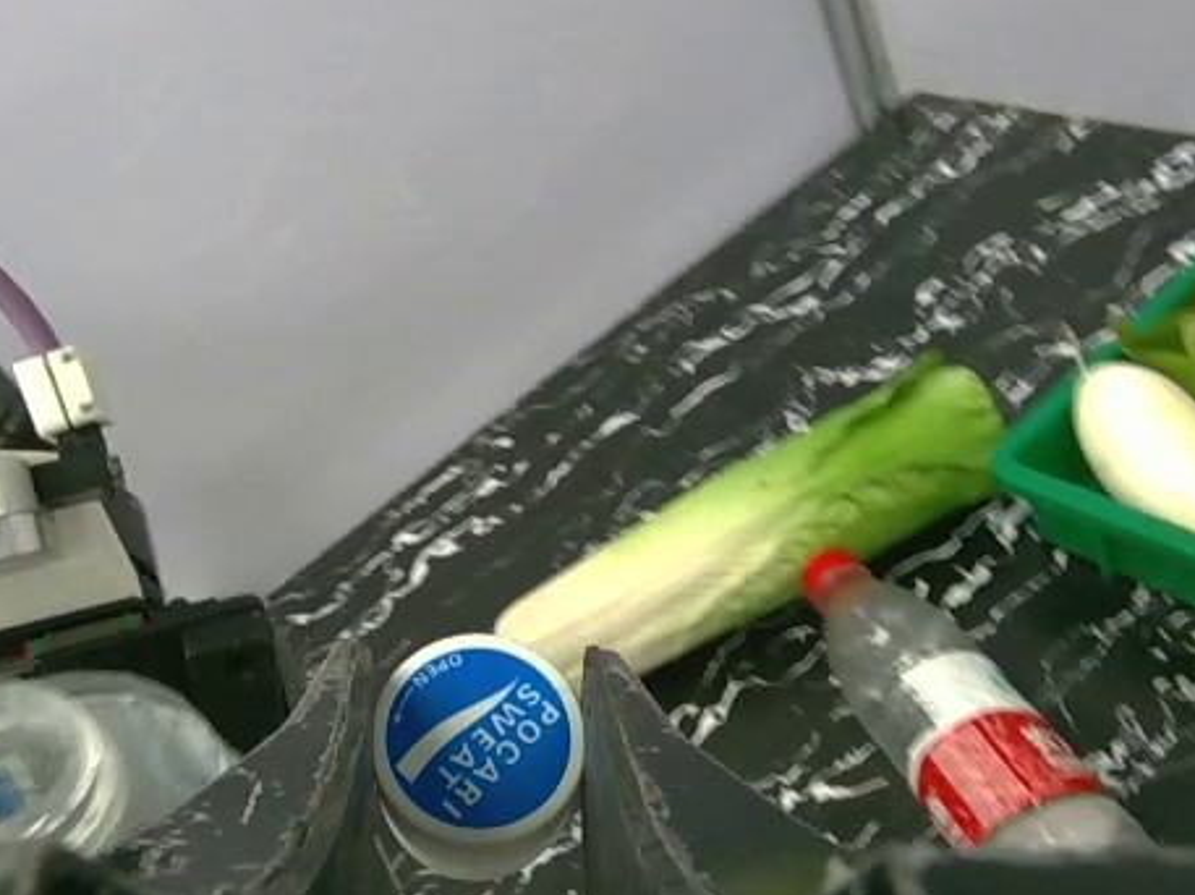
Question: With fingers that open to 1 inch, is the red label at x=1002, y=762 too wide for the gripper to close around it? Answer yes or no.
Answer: yes

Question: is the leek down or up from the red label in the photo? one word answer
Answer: up

